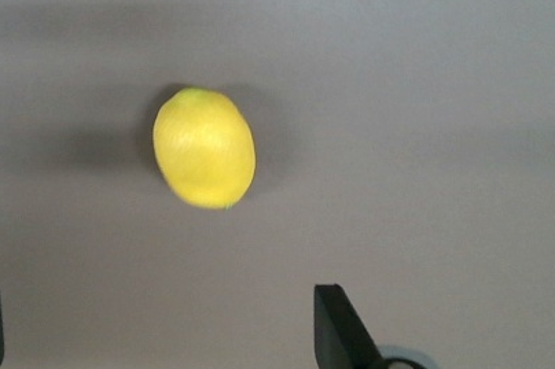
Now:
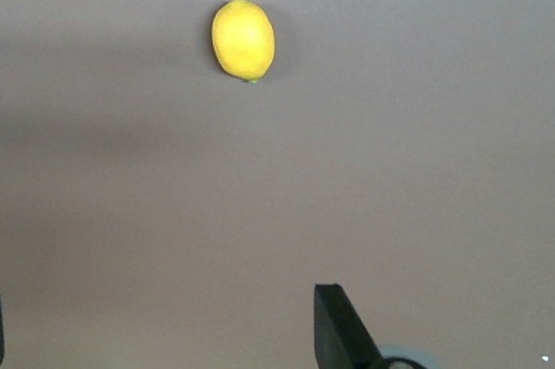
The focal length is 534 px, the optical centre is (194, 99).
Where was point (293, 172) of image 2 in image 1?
[300, 333]
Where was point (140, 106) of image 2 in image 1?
[61, 249]
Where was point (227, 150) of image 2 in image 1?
[197, 306]
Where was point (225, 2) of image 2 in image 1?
[176, 88]
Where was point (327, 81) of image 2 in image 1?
[345, 199]
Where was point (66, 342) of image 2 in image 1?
out of view
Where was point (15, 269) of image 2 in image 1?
out of view
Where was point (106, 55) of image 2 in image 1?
[1, 178]
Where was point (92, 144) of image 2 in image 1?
out of view
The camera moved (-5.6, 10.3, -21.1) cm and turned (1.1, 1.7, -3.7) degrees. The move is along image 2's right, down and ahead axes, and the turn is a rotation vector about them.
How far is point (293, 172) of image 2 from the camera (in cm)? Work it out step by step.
Match in image 1: (300, 333)
Lens distortion: small
Without the rotation = (300, 333) rotated by (-1.1, -1.7, 3.7) degrees = (269, 350)
Disparity in y = 350 − 172 = 178 px
Pixels from centre = 350 − 99 = 251 px
Depth = (focal length × move down − pixels from centre × move ahead) / disparity = (534 × 10.3 − 251 × (-21.1)) / 178 = (5500.2 − (-5296.1)) / 178 = 10796.3 / 178 = 60.7 cm
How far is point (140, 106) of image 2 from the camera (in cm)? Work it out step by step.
Match in image 1: (61, 249)
Lens distortion: small
Without the rotation = (61, 249) rotated by (-1.1, -1.7, 3.7) degrees = (33, 252)
Disparity in y = 252 − 106 = 146 px
Pixels from centre = 252 − 99 = 153 px
Depth = (focal length × move down − pixels from centre × move ahead) / disparity = (534 × 10.3 − 153 × (-21.1)) / 146 = (5500.2 − (-3228.3)) / 146 = 8728.5 / 146 = 59.8 cm
